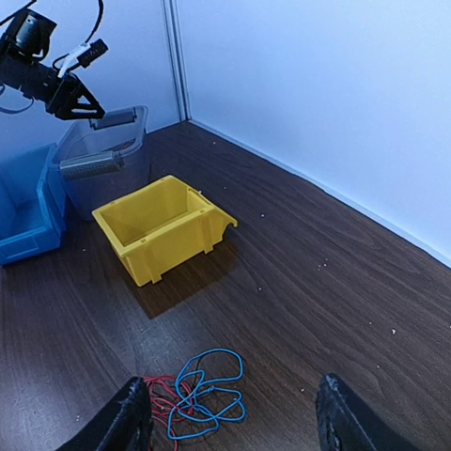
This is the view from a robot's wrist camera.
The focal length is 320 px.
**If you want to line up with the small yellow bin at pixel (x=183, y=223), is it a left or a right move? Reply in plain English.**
Left for the small yellow bin at pixel (x=183, y=223).

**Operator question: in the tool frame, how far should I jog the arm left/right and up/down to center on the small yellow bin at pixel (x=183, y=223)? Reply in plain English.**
Move 0.061 meters left and 0.076 meters down.

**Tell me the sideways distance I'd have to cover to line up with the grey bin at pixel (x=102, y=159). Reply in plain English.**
0.195 meters left or so.

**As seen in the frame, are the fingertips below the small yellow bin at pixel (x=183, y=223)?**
Yes.

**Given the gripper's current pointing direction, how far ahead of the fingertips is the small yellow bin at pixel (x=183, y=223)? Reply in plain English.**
0.312 meters from the fingertips.

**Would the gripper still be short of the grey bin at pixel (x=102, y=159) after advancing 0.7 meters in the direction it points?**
no

